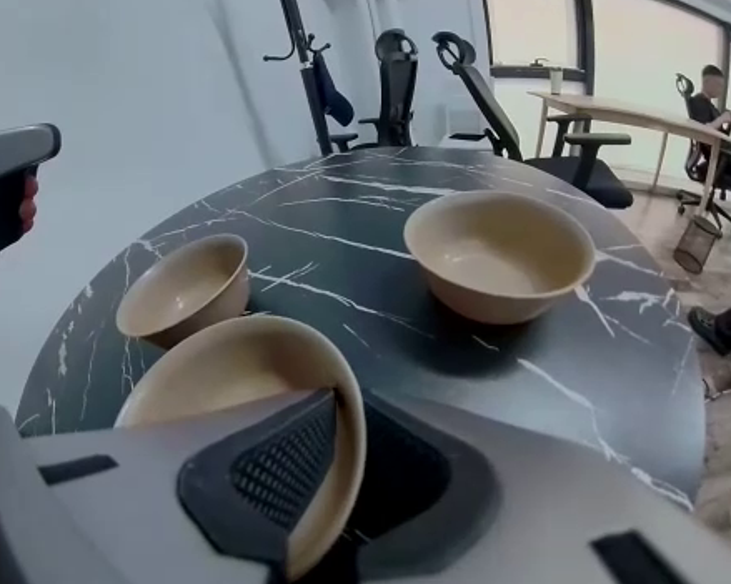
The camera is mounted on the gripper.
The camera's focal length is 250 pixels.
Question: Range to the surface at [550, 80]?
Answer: 1.387 meters.

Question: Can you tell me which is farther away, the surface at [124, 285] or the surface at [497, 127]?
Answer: The surface at [497, 127].

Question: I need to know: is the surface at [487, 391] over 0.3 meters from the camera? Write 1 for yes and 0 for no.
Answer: 0

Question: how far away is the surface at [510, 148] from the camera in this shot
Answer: 0.837 meters.

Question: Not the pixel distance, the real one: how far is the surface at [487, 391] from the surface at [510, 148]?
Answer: 1.075 meters.

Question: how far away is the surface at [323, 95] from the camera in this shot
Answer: 0.738 meters.

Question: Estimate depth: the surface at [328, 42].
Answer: 1.284 meters.

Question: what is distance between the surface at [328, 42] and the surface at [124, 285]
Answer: 2.062 meters.

